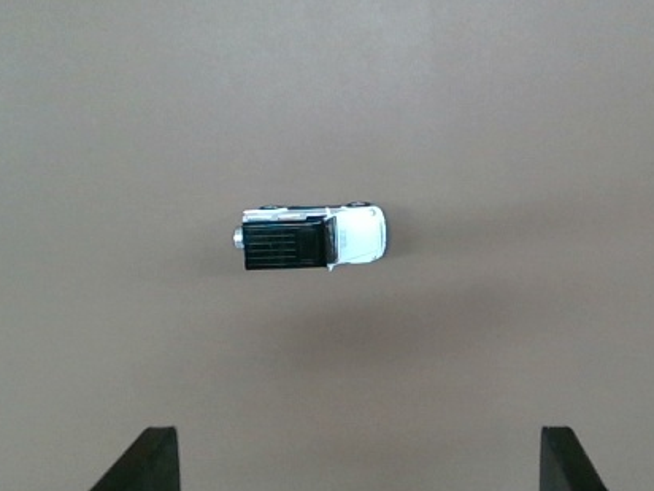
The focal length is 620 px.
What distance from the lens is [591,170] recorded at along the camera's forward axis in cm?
53.6

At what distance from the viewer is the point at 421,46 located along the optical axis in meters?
0.525

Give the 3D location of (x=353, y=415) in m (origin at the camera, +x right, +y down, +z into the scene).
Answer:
(0.027, 0.165, 0.612)

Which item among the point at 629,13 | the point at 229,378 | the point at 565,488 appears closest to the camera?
the point at 565,488

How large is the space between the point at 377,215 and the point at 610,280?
0.232 meters

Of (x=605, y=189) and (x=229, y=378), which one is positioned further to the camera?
(x=229, y=378)

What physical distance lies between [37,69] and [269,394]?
1.187 ft

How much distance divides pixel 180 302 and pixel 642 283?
437mm

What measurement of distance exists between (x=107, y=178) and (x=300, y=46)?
21.2cm

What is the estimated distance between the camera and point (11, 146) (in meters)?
0.578

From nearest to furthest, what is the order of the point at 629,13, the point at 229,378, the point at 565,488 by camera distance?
the point at 565,488 < the point at 629,13 < the point at 229,378

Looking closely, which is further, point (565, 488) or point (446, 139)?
point (446, 139)

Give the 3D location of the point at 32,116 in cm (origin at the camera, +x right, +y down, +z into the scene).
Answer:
(-25.9, -11.5, 57.0)

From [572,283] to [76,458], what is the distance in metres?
0.511

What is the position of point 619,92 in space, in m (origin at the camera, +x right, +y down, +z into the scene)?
(0.262, -0.136, 0.517)

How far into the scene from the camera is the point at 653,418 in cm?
58.7

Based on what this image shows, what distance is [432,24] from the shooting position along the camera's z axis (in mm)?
519

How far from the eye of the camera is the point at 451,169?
0.548m

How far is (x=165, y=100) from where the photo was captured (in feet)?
1.824

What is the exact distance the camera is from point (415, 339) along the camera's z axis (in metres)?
0.589

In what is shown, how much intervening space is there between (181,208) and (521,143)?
31.4 centimetres

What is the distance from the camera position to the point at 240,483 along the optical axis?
63.9 cm

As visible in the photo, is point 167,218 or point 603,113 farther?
point 167,218
